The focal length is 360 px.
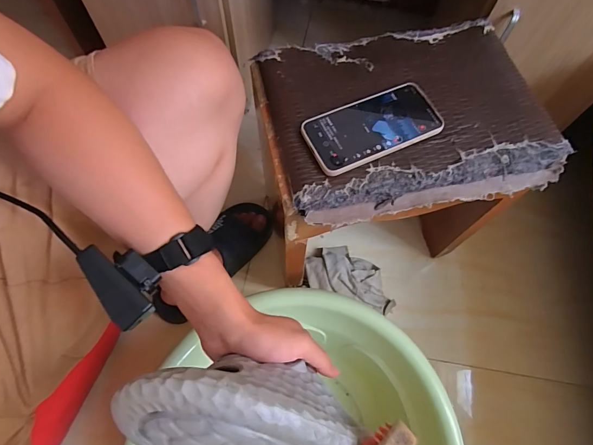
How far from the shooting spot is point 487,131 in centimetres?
43.7

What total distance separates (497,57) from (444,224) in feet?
1.256

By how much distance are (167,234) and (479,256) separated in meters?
0.752

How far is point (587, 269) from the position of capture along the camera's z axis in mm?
813

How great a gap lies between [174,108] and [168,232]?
118 mm

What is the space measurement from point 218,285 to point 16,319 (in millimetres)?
209

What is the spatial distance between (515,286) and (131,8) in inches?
40.14

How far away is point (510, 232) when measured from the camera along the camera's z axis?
847 millimetres

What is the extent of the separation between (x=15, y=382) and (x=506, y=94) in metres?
0.660

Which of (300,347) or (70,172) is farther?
(300,347)

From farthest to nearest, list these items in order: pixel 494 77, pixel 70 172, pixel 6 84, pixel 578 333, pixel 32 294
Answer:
pixel 578 333 > pixel 494 77 > pixel 32 294 > pixel 70 172 > pixel 6 84

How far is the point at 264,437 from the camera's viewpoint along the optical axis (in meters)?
0.258

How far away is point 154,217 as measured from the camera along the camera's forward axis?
11.99 inches

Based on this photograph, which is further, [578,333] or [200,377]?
[578,333]

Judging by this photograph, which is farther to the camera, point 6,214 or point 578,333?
point 578,333

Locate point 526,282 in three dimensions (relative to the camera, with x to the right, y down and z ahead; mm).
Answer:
(533, 138, 808)

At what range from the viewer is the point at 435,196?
436mm

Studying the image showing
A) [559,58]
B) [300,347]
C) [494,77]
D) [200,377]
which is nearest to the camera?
[200,377]

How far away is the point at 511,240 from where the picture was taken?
2.765 ft

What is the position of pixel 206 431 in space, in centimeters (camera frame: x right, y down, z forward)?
(-6.3, 14.5, 25.2)

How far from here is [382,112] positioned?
1.440 feet

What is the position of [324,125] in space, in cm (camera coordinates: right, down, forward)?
(3.5, -11.7, 42.6)

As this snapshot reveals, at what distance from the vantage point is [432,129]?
0.425m
